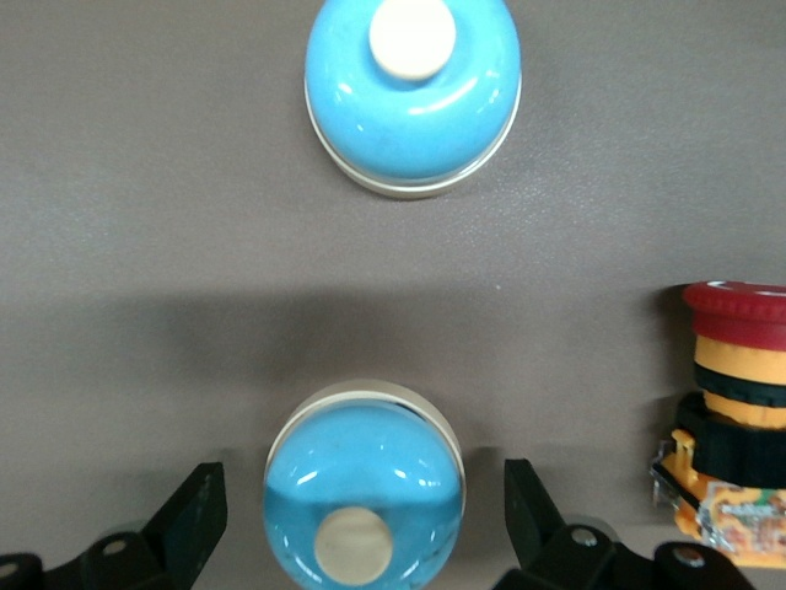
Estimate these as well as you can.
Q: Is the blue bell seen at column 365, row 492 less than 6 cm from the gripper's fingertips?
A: Yes.
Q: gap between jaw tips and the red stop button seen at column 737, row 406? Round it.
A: 4 in.
